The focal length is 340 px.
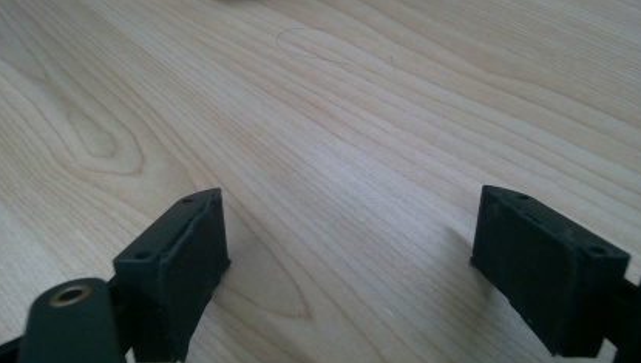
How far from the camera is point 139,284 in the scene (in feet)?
0.189

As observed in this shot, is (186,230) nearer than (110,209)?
Yes

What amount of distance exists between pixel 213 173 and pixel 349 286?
0.059 m

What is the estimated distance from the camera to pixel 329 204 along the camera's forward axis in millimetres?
111

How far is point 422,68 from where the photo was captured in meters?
0.142

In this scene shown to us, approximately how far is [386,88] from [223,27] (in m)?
0.082

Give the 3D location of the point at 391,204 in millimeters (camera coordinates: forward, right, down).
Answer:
(111, 23, 8)

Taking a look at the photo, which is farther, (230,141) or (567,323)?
(230,141)

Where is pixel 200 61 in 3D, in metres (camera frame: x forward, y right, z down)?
(0.145, -0.052, -0.052)

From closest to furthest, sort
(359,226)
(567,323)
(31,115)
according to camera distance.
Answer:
(567,323) < (359,226) < (31,115)

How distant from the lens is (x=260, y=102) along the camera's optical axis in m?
0.133

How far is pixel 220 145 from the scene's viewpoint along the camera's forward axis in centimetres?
12.3

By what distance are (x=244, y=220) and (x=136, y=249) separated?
1.91 inches

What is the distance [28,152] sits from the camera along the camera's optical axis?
121 mm

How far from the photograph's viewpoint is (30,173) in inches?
4.60

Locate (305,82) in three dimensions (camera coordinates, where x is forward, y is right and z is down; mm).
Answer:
(138, -6, -41)

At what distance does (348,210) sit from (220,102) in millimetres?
68

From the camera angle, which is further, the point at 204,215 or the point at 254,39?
the point at 254,39

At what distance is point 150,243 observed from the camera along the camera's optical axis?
2.44 inches

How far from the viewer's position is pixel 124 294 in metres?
0.058

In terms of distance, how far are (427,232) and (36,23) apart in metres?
0.196

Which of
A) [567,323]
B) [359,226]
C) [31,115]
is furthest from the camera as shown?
[31,115]

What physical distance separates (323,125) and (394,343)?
77mm
